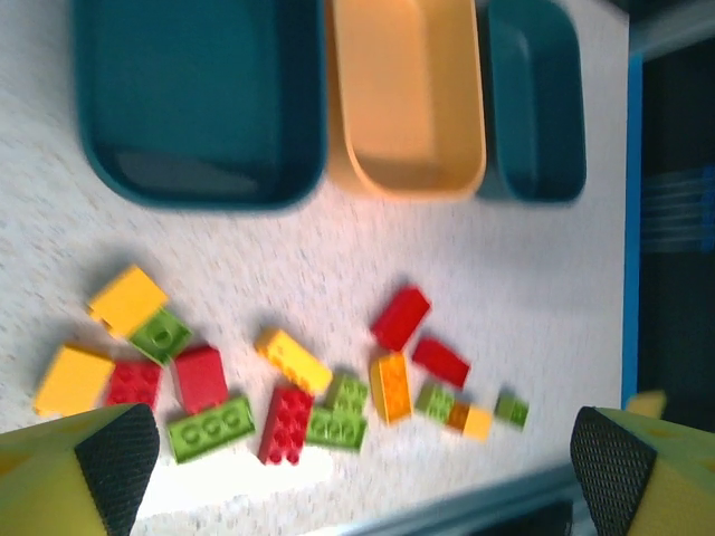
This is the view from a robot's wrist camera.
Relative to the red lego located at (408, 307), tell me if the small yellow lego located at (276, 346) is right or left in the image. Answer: left
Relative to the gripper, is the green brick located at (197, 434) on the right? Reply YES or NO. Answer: NO
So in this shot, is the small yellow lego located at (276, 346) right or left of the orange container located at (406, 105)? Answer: left
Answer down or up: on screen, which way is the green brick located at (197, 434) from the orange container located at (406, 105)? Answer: down
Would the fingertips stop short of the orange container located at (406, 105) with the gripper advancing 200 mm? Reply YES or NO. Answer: YES
